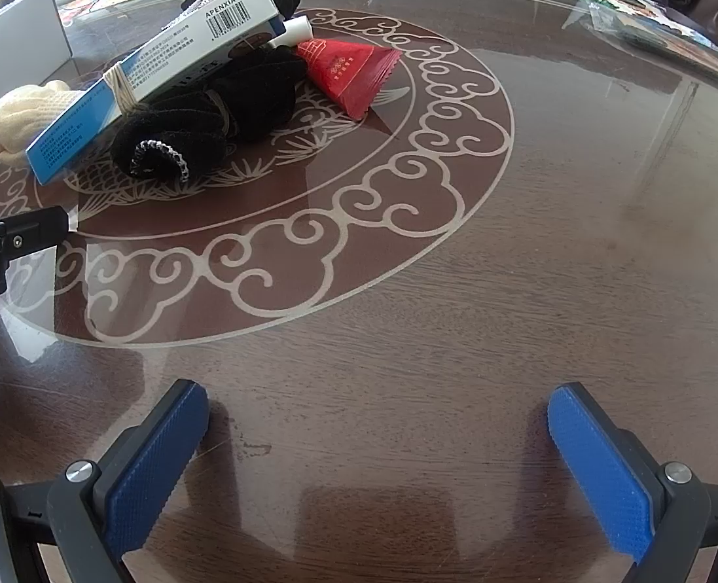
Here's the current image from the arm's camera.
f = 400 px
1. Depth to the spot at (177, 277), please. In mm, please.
143 mm or so.
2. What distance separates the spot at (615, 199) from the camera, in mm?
That's 159 mm.
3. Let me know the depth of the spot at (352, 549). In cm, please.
9.3 cm.
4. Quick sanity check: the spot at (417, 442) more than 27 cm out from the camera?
No
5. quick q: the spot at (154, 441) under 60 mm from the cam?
No
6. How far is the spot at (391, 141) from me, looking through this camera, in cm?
18.1 cm or so.
